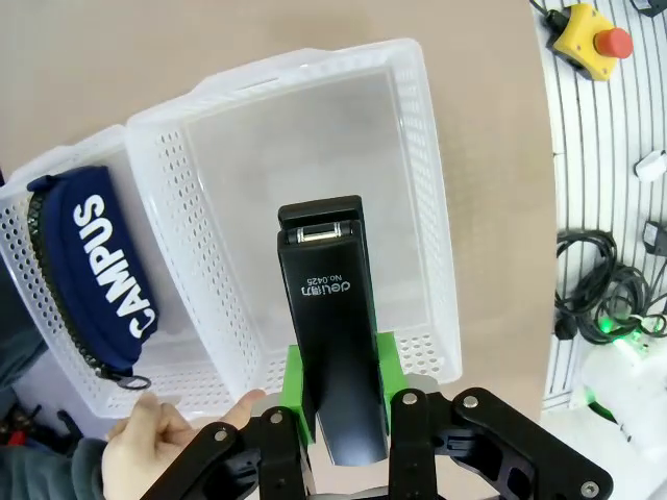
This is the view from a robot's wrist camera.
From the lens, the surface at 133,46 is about 27.3 cm away.
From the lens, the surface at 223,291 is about 34.6 cm away.
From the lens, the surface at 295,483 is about 7.7 cm away.
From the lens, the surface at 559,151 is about 43.4 cm away.
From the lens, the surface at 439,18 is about 26.5 cm away.
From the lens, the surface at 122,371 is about 33.0 cm away.
